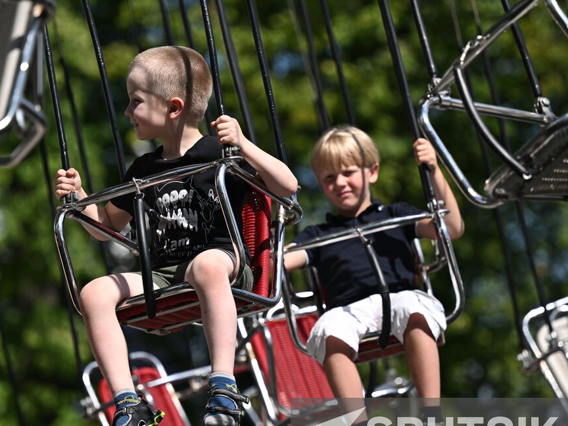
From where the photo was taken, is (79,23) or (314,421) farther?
(79,23)

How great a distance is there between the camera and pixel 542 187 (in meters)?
7.65

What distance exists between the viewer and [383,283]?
922cm

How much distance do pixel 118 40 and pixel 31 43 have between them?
2192cm

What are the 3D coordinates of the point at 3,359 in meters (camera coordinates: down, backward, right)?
(1.44, -24.64, -2.75)

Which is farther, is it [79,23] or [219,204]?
[79,23]

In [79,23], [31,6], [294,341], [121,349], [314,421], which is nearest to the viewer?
[31,6]

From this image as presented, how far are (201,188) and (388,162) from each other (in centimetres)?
1674

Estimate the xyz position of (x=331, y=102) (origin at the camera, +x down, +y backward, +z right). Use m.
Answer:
(-1.16, -26.42, 0.49)

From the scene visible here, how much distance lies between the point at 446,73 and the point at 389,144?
17.3 meters

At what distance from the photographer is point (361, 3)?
90.7 feet

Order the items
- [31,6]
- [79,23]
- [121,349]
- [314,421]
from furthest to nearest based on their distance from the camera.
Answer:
[79,23], [314,421], [121,349], [31,6]

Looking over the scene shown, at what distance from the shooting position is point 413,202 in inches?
1005

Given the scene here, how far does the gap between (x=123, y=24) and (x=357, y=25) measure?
248 centimetres

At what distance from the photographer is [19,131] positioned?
630cm

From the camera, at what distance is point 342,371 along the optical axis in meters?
9.80

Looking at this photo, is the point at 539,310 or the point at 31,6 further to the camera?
the point at 539,310

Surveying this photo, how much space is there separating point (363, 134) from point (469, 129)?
16.1m

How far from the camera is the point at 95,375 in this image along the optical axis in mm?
24941

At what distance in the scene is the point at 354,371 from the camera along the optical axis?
32.1ft

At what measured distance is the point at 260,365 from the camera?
12.2 meters

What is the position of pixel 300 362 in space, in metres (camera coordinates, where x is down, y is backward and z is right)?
(0.76, -12.86, 0.09)

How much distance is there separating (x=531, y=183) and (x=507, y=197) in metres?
0.21
